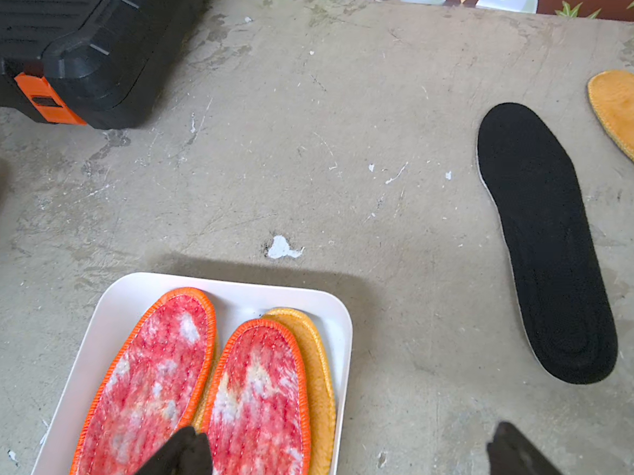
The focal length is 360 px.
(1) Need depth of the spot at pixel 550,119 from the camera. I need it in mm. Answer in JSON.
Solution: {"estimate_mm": 339}
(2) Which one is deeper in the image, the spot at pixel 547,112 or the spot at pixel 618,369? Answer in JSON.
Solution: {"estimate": "spot at pixel 547,112"}
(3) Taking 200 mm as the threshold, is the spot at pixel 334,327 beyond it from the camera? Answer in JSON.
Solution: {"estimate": true}
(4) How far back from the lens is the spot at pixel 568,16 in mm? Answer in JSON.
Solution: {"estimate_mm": 412}
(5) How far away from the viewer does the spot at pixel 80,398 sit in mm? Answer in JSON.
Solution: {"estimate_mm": 260}
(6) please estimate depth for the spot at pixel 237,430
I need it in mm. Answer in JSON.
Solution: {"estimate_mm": 244}
